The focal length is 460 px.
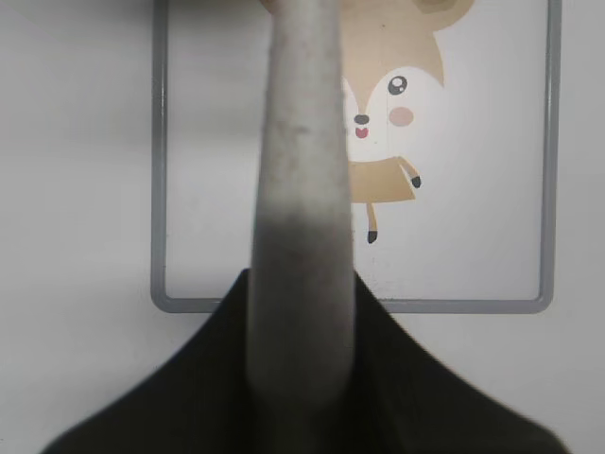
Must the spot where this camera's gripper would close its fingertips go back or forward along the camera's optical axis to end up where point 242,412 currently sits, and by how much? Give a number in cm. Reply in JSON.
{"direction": "back", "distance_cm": 4.0}

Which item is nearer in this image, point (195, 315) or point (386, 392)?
point (386, 392)

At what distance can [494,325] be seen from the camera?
269 millimetres

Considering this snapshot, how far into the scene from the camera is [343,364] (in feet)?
0.26

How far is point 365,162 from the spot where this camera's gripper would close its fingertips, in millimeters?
150

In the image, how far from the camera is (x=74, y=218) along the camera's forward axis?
10.23 inches

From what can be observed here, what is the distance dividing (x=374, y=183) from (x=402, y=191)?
0.052 feet

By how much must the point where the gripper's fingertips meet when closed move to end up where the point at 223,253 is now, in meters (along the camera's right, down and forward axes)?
(-0.044, -0.001, 0.137)

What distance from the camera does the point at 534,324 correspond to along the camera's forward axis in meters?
0.27

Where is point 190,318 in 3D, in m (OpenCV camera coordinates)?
(-0.065, 0.062, 0.264)

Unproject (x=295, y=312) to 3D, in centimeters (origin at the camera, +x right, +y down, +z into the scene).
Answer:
(-0.1, 1.7, 7.7)

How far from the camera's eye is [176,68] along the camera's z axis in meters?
0.26

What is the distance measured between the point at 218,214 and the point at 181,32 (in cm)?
10.1

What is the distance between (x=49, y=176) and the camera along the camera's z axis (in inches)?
10.19

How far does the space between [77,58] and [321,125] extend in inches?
9.01

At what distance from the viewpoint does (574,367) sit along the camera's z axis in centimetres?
27.1

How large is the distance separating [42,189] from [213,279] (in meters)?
0.11

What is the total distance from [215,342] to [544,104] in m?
0.24

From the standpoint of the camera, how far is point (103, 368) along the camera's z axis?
263 mm

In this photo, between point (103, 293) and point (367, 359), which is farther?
point (103, 293)

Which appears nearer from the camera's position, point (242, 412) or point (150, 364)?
point (242, 412)

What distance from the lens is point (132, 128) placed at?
25.9 cm

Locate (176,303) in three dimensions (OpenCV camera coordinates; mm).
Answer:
(-71, 52, 258)

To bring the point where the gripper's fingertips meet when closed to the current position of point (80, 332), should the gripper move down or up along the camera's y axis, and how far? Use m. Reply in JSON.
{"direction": "down", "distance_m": 0.043}
